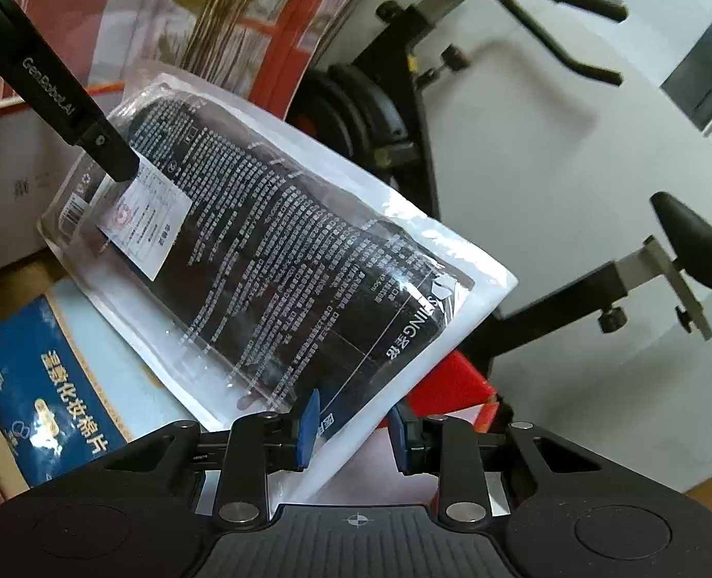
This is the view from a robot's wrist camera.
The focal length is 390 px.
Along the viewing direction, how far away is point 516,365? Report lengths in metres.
0.950
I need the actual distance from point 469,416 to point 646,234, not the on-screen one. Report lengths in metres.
0.789
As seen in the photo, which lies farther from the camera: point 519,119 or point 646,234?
point 519,119
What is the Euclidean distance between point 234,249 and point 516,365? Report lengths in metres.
0.941
